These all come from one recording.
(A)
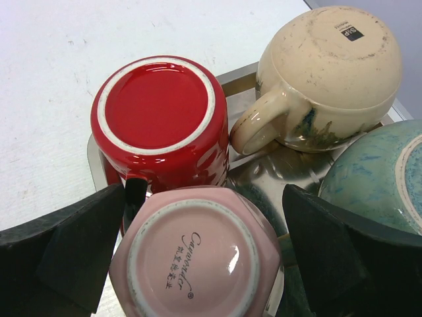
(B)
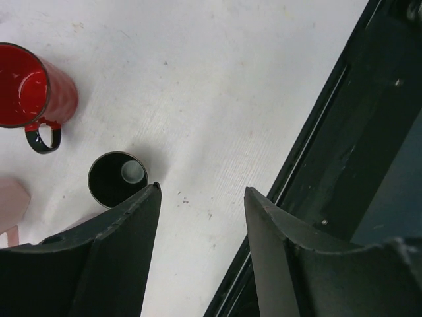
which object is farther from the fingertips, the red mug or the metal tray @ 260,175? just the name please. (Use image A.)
metal tray
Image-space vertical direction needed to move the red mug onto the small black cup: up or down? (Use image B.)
down
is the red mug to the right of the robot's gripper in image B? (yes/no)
no
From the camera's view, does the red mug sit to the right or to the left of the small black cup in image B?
left
